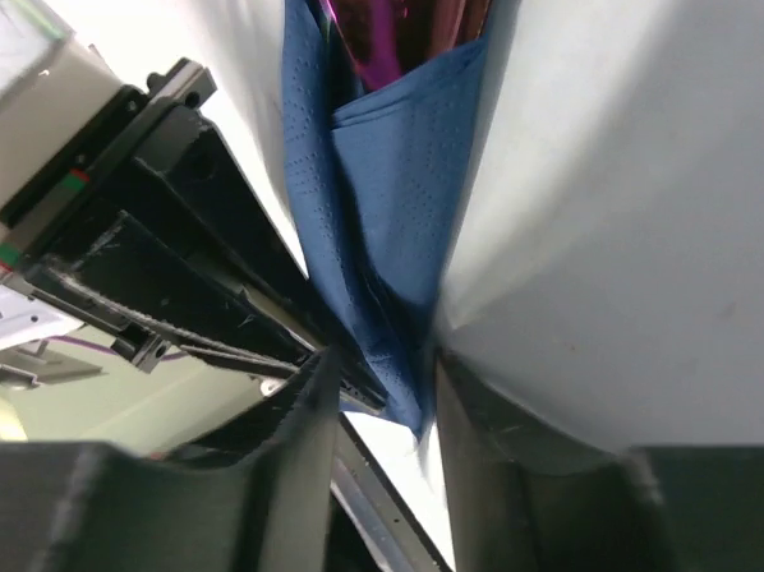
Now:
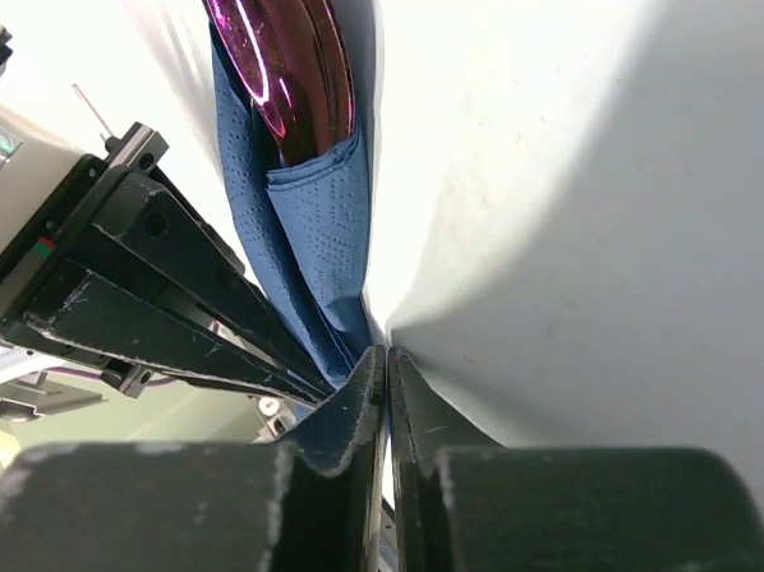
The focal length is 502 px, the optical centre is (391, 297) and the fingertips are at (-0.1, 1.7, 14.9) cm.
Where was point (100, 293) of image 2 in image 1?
[132, 239]
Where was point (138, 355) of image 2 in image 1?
[166, 318]
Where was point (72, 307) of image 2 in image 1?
[101, 251]
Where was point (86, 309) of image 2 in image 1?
[115, 256]
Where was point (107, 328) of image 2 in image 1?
[136, 282]
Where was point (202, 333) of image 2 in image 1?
[235, 300]
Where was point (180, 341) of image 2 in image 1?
[212, 307]
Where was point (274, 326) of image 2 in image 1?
[312, 298]
